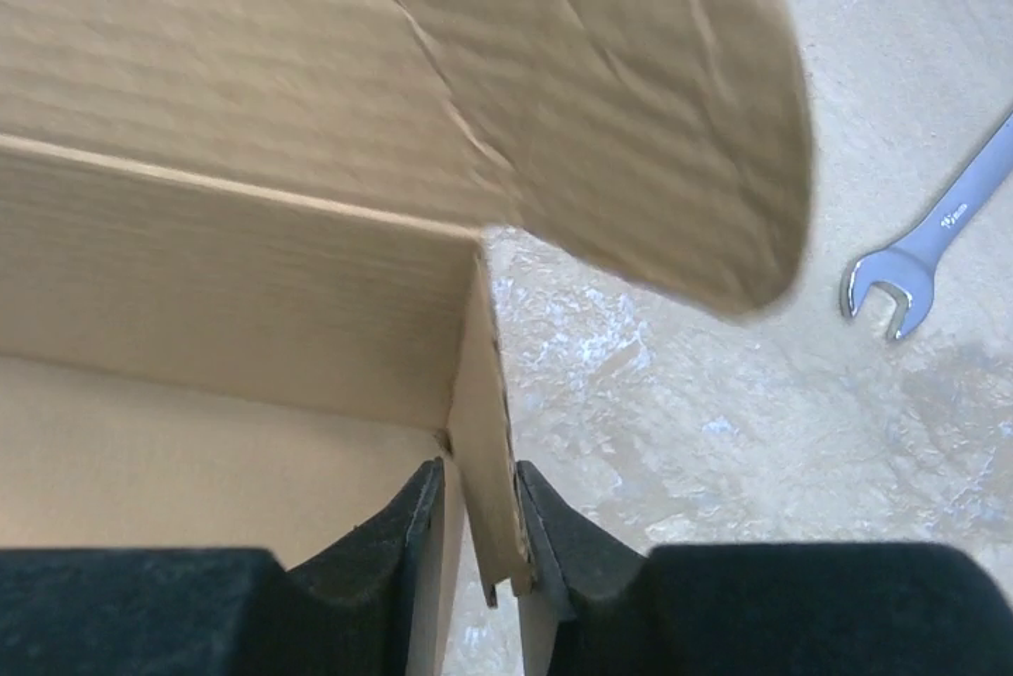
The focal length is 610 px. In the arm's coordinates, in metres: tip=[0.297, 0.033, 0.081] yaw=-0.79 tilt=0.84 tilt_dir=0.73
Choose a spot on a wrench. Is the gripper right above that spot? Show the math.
Wrench: pixel (895, 268)
Spot straight below the gripper: (469, 425)
Offset right in the picture ≈ 0.158 m
Offset up in the picture ≈ 0.057 m
Picture right, in the arm's axes = (cos(yaw), sin(yaw)) = (cos(-0.79), sin(-0.79)) = (0.704, -0.710)
Picture up, in the arm's axes = (-sin(yaw), cos(yaw)) = (0.710, 0.704)
Move = offset right × picture right + offset up × picture up = 0.158 × (0.704, -0.710) + 0.057 × (0.710, 0.704) = (0.152, -0.072) m
New position = tip + move = (0.297, 0.033) + (0.152, -0.072) = (0.449, -0.039) m
Length of the move = √(0.152² + (-0.072)²) = 0.168 m
Lined up (within 0.02 m)? 0.168 ≥ 0.02, so no
